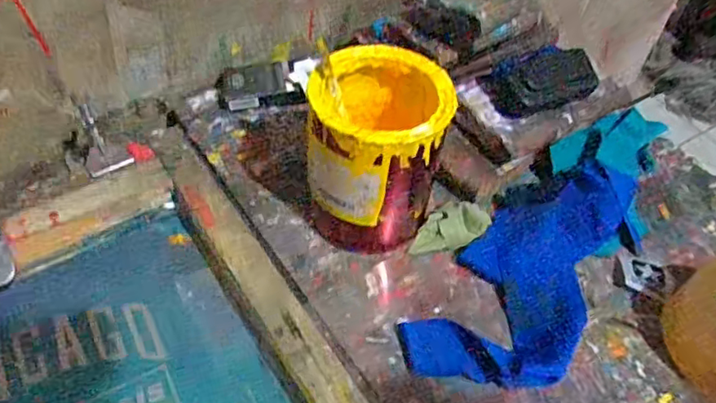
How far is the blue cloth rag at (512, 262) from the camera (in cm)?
49.6
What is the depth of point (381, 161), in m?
0.433
